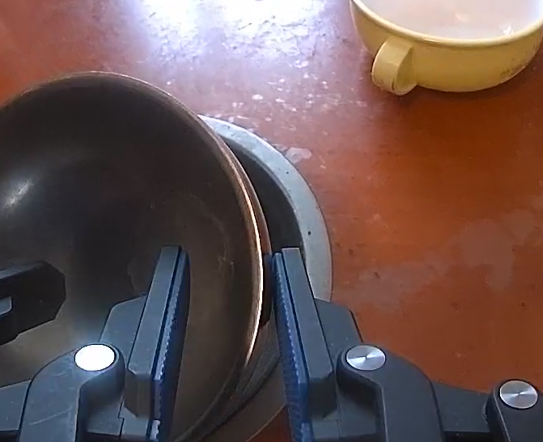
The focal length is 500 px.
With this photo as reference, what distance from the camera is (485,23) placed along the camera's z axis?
248 mm

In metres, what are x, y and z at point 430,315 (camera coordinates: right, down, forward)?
(0.062, 0.038, 0.187)

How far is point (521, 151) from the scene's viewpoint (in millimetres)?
217

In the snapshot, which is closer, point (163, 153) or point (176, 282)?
point (176, 282)

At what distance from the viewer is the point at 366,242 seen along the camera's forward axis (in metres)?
0.208

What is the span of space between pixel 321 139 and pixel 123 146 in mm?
116

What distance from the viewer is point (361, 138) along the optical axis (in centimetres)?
23.7

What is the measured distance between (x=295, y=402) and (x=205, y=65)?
0.779 ft

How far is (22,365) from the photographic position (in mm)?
144

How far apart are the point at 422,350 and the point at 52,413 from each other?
0.475 feet

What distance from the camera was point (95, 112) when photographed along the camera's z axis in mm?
145

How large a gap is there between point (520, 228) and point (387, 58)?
97mm

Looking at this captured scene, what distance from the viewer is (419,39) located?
202 mm

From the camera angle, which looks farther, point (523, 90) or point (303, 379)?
point (523, 90)

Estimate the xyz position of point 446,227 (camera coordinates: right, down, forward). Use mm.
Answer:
(75, 5, 205)

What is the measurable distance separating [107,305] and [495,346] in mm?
142

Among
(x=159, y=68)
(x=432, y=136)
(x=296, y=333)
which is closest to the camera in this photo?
(x=296, y=333)

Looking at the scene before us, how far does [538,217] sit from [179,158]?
0.516 ft

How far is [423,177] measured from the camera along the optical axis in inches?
8.66

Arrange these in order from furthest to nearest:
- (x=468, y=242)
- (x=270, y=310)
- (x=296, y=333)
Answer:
(x=468, y=242) > (x=270, y=310) > (x=296, y=333)

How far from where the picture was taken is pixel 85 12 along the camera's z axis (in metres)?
0.339

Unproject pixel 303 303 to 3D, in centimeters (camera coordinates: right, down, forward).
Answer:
(0.7, 1.7, 10.3)

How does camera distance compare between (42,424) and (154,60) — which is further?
(154,60)
